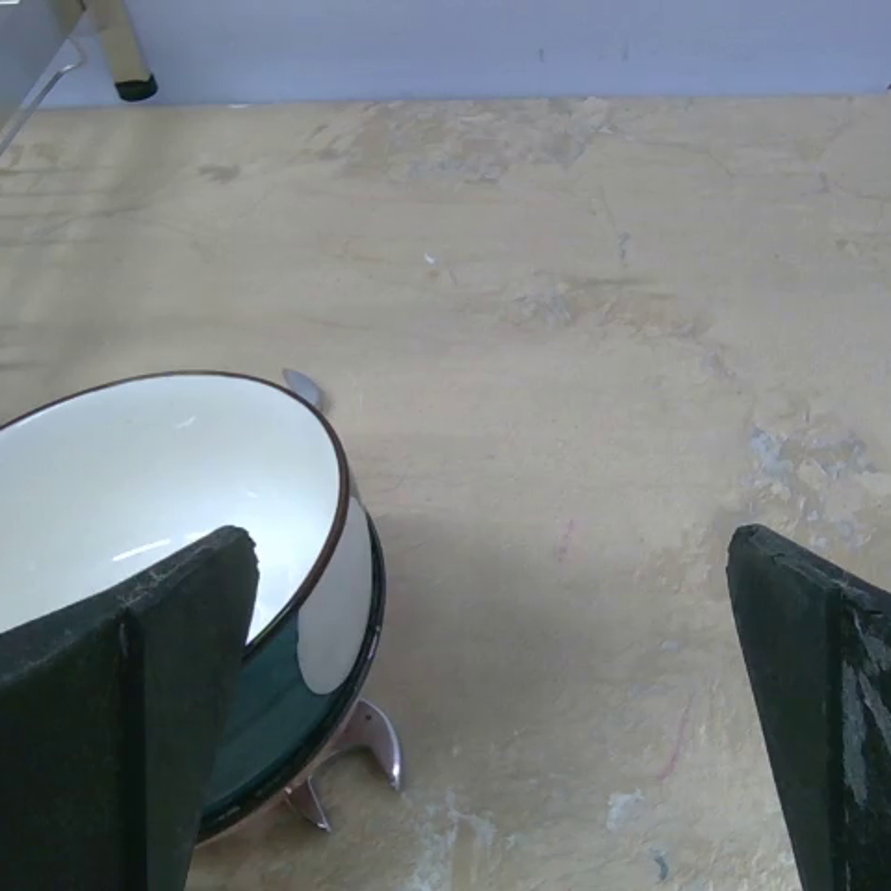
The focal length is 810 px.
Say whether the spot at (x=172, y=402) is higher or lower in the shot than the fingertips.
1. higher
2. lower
1

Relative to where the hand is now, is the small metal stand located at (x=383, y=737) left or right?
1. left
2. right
1

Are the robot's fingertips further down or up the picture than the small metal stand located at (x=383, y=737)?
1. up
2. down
1

